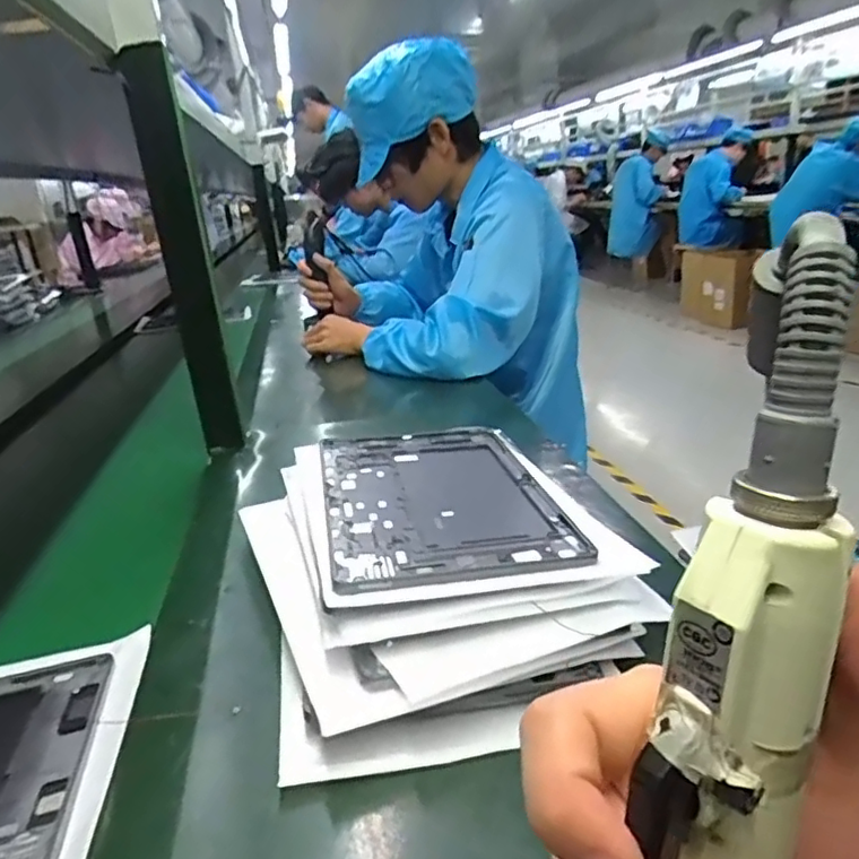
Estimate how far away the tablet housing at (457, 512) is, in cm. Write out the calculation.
Opposite edges: (329, 574), (597, 552)
Real size: about 21.4 cm
Apparent size = sqrt((597 - 329)^2 + (574 - 552)^2) = 269 px
Focal length: about 650 px
Depth = focal length * real size / apparent size = 650 * 21.4 / 269 = 51.7 cm
